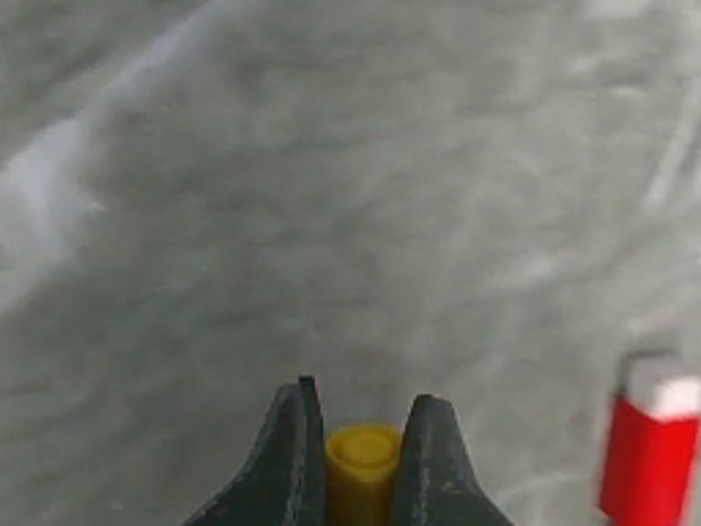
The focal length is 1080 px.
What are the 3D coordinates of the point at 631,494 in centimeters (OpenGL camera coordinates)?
(5.0, -4.2, -18.8)

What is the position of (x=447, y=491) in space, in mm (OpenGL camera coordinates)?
(10, -22, -104)

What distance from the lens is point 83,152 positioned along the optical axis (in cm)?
14.4

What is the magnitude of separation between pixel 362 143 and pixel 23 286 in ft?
0.168

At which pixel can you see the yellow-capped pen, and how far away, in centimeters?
(360,483), 12.9 centimeters

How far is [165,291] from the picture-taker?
153mm

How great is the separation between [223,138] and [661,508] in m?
0.102

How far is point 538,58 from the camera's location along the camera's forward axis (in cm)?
16.6

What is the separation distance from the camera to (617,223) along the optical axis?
0.181 metres

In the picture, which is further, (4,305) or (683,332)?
(683,332)

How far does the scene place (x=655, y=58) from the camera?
174mm

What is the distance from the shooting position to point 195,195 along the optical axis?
5.94 inches

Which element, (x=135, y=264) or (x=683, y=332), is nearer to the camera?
(x=135, y=264)

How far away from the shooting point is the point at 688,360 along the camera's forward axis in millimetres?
195

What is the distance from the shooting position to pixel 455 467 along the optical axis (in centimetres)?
11.3

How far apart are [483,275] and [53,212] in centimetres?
6.7

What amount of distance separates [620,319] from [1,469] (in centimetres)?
10.4
